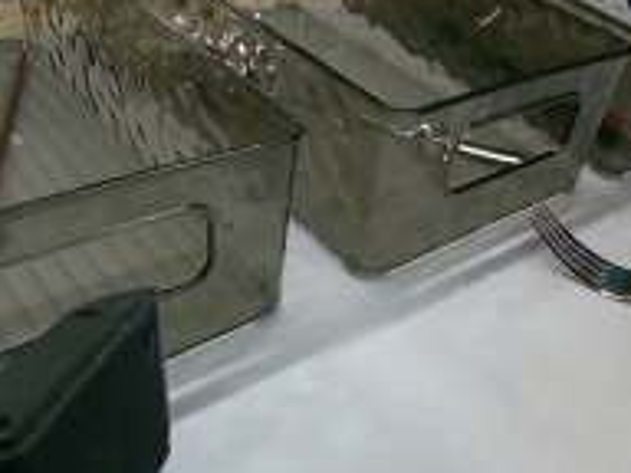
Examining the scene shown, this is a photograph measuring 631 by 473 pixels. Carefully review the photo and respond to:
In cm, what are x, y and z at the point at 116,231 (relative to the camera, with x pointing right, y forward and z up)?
(-5.3, 19.9, 0.1)

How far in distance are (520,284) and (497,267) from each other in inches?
0.49

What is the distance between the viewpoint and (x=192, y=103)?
0.276m

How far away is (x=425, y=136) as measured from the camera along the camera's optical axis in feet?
0.832

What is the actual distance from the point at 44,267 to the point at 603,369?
0.212m

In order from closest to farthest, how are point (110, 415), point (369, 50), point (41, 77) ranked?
point (110, 415) → point (41, 77) → point (369, 50)

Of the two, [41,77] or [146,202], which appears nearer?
[146,202]

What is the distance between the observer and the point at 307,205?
302mm

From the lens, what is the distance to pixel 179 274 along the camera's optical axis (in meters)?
0.277

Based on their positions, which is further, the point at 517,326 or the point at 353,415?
the point at 517,326

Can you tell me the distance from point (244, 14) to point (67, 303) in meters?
0.131

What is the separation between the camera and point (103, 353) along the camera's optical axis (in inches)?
3.24

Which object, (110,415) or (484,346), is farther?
(484,346)

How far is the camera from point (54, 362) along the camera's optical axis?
79 mm

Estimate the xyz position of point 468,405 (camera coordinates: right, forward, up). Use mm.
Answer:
(53, 240, -59)

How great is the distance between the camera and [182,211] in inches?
8.22

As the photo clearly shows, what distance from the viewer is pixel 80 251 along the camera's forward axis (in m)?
0.281

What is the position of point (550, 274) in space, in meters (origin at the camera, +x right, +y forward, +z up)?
(0.103, 0.305, -0.017)

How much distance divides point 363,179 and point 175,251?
8.1cm

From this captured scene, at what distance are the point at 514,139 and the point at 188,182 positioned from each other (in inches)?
9.05

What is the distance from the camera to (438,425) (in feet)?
0.762

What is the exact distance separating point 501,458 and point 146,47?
20.5cm

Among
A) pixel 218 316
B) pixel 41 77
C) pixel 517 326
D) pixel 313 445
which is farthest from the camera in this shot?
pixel 41 77
